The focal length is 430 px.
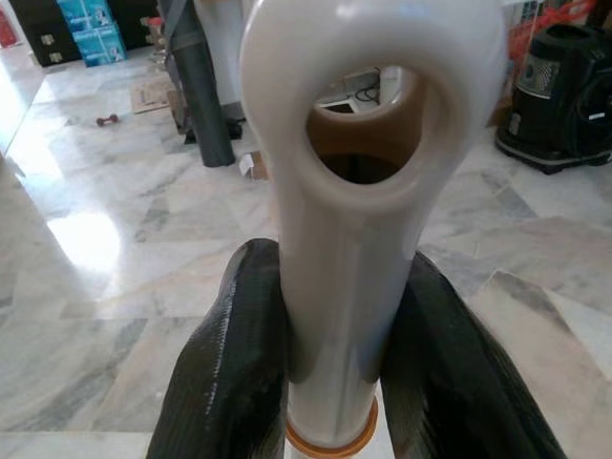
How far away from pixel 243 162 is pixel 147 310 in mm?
656

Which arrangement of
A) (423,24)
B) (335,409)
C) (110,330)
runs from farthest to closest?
(110,330) > (335,409) > (423,24)

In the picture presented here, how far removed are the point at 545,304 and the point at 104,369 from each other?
106.4 cm

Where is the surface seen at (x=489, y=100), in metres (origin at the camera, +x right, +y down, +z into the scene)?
(0.034, -0.024, 0.079)

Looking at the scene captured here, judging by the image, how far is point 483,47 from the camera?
0.236 feet

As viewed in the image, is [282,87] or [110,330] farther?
[110,330]

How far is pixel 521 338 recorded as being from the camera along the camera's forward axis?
0.965 metres

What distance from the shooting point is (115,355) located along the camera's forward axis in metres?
1.025

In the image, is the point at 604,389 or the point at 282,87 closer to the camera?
the point at 282,87

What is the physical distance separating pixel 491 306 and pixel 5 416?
113.9cm

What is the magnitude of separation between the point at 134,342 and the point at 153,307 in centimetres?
11.4

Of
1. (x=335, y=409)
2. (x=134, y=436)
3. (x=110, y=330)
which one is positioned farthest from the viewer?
(x=110, y=330)

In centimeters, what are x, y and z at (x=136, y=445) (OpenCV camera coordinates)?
(-34.1, 43.7, 85.2)

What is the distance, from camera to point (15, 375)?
1.007 meters

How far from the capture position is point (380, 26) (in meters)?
0.065

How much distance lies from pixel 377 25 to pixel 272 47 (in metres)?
0.017

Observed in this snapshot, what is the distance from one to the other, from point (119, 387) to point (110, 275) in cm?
39.8

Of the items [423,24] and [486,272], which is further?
[486,272]

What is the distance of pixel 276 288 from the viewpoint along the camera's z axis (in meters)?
0.073

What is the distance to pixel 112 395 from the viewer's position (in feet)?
3.091

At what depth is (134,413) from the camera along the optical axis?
0.906 metres

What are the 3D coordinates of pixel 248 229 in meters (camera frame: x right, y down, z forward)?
(-0.182, 0.000, 1.359)

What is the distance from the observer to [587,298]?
3.399 ft
